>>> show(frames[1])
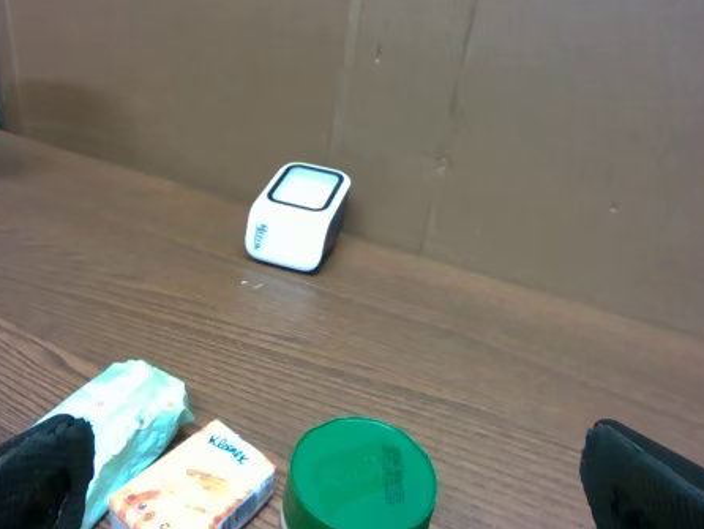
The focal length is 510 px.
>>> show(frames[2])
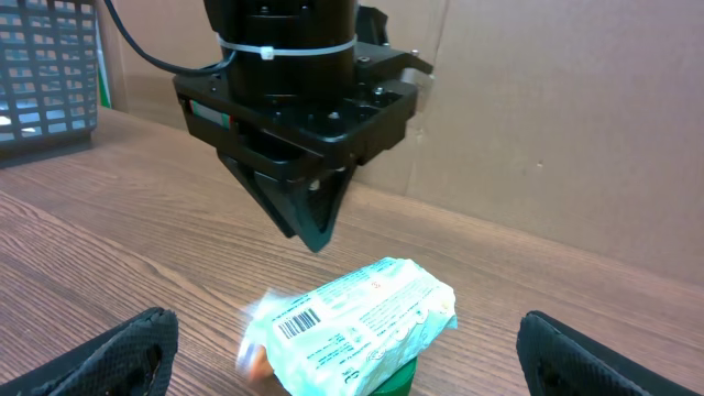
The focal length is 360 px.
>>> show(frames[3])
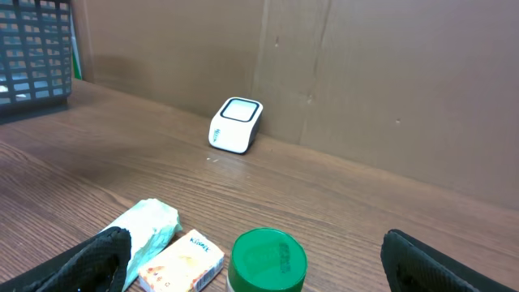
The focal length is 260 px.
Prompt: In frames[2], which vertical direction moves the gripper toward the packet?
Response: down

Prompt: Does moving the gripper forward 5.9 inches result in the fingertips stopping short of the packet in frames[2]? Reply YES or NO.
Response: NO

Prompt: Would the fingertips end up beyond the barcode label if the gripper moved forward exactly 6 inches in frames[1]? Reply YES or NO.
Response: YES

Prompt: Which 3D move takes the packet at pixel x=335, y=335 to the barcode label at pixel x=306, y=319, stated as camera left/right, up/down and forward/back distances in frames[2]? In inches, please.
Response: 0.7 inches left, 0.2 inches up and 0.3 inches forward

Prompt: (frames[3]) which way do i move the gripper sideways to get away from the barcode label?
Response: right

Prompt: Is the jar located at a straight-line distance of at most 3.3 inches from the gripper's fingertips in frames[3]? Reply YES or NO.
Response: NO

